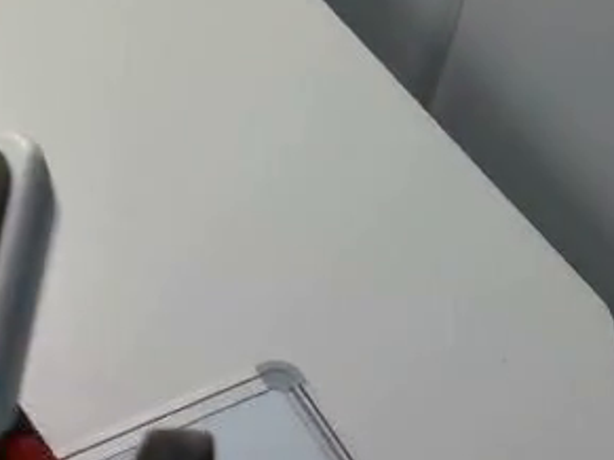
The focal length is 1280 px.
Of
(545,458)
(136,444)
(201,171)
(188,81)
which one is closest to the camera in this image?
(136,444)

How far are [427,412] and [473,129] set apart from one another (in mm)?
291

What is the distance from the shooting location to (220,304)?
2.642ft

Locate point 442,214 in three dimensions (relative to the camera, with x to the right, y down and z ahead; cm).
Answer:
(9.4, -1.1, 90.0)

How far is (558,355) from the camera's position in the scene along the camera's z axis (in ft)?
2.738

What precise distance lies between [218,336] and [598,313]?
260 millimetres

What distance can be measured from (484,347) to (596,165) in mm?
159

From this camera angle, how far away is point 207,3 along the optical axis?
1008 mm

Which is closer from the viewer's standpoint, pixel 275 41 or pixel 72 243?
pixel 72 243

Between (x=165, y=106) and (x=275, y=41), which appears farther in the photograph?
(x=275, y=41)

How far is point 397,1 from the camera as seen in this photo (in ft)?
3.378

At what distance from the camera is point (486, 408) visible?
2.604 feet

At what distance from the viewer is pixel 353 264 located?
85.1 cm

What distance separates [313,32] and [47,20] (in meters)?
0.207

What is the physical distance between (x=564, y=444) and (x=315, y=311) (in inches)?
6.73

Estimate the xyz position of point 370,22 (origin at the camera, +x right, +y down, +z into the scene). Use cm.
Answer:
(5.3, -17.5, 107.3)

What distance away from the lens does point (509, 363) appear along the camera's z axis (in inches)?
32.37

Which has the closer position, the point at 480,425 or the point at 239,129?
the point at 480,425

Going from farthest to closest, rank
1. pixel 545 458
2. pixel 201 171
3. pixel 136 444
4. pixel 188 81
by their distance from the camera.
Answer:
pixel 188 81 → pixel 201 171 → pixel 545 458 → pixel 136 444

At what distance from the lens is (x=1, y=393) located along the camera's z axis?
32.9 centimetres

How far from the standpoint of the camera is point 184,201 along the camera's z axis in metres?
0.860

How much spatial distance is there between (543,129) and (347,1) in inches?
9.81

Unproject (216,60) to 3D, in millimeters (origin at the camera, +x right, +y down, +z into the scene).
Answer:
(-68, -128, 964)
